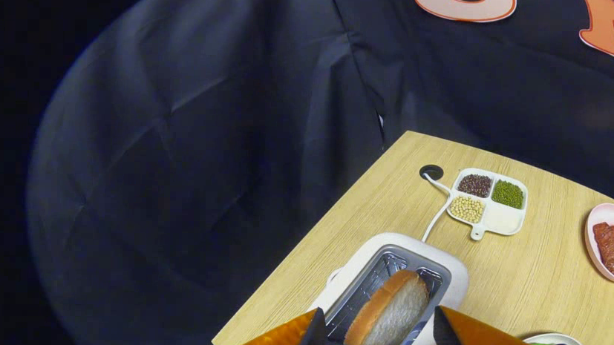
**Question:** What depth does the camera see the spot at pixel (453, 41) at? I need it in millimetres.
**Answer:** roughly 508 mm

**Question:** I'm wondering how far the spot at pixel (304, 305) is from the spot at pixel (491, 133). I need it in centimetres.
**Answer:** roughly 73.7 cm

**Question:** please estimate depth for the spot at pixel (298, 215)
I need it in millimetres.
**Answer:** roughly 992 mm

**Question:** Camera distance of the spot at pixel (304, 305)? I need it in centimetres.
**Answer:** roughly 38.0 cm

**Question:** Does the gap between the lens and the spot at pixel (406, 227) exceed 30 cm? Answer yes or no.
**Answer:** yes

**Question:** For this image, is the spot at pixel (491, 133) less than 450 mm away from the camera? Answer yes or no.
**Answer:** no

